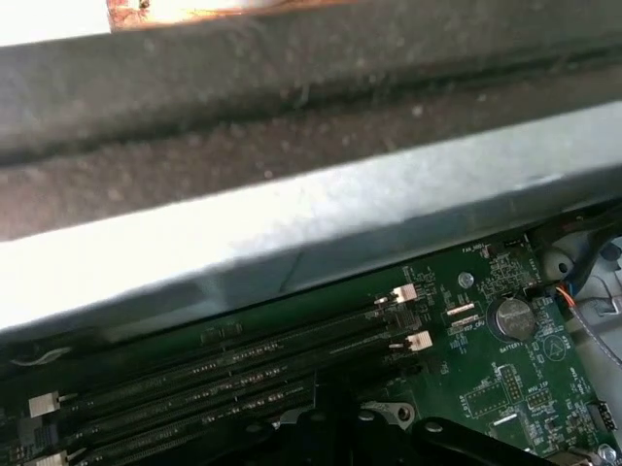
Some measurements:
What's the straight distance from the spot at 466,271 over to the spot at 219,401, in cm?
13.0 cm.
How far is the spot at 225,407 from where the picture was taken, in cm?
15.6 cm.
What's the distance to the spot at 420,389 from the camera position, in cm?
17.2 cm.
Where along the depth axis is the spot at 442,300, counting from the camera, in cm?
18.5 cm.
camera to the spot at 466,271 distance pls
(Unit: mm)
191 mm.
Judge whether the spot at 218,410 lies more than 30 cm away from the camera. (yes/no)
No.
